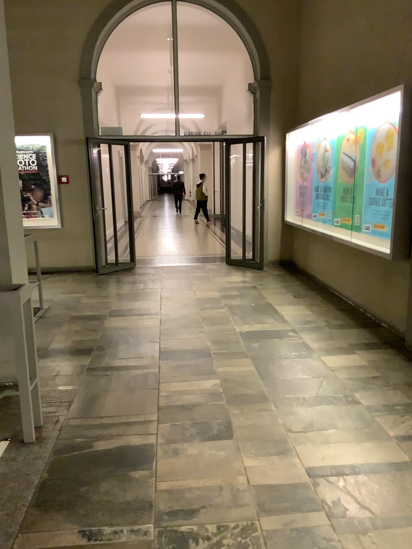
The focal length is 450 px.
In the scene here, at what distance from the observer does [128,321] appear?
4766mm

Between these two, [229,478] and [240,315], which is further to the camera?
[240,315]

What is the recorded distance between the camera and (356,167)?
4.80m

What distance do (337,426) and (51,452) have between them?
164 centimetres

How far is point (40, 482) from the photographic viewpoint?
2.24 meters

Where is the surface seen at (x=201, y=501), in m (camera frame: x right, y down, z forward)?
(-0.02, 1.08, 2.10)

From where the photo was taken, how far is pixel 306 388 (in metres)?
3.21

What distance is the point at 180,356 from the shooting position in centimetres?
385

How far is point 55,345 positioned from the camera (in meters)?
4.11

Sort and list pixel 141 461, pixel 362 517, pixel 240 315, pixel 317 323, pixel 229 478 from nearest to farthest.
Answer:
pixel 362 517 → pixel 229 478 → pixel 141 461 → pixel 317 323 → pixel 240 315

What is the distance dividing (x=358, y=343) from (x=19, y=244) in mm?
2962

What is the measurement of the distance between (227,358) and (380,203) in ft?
7.08

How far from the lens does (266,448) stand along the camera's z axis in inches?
98.3

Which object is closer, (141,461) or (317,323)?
(141,461)

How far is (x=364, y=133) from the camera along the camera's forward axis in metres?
4.55

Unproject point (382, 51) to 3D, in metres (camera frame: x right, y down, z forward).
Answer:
(1.66, -2.03, 4.25)

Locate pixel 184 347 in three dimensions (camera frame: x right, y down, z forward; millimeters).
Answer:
(-183, 704, 4043)

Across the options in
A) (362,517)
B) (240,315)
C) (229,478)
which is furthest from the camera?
(240,315)

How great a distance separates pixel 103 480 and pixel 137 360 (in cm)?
155

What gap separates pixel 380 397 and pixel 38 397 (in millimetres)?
2323

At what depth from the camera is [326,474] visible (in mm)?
2275

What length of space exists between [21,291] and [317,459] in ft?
6.25
